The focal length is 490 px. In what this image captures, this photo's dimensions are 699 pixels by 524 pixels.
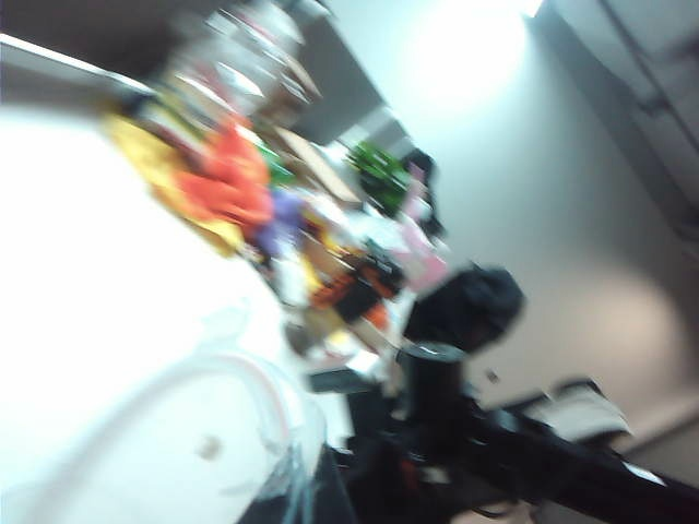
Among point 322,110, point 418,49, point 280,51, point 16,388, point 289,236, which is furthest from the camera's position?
point 418,49

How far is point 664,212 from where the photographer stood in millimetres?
3904

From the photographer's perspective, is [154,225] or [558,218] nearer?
[154,225]

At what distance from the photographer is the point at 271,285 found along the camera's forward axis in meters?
0.858

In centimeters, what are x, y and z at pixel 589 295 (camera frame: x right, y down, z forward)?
(184.9, 25.7, 399.8)

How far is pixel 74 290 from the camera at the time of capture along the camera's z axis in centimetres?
47.3

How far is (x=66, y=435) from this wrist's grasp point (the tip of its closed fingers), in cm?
36.6

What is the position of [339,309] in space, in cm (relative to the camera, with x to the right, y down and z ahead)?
(-3.1, 7.3, 77.8)

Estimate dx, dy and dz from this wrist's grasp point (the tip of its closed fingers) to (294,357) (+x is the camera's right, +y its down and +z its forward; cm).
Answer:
(-9.3, 11.2, 69.3)

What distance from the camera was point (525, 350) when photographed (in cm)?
406.5

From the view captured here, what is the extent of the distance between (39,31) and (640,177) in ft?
13.603

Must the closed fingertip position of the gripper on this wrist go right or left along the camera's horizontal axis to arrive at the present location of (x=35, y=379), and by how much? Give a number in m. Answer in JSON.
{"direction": "left", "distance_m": 0.240}

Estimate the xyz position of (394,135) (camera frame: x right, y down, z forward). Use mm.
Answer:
(229, -811, 3152)

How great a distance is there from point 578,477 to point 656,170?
13.473 feet

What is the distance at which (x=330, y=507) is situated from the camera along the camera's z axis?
0.259ft

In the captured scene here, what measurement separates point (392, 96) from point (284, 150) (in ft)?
8.896

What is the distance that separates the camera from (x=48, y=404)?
1.248ft

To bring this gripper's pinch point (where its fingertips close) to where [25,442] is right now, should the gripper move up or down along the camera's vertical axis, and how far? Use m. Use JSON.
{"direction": "down", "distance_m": 0.088}

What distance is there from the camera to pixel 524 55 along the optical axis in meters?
3.624

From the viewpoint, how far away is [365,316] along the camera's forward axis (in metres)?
0.777

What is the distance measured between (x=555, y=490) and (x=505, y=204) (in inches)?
141.40

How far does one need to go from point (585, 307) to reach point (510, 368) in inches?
30.65

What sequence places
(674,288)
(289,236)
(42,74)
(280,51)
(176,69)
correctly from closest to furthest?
(42,74) → (176,69) → (280,51) → (289,236) → (674,288)

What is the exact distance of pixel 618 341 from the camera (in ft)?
13.360

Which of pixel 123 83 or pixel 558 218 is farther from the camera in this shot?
pixel 558 218

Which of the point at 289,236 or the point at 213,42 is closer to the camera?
the point at 213,42

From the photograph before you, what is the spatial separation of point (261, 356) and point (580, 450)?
42.2 centimetres
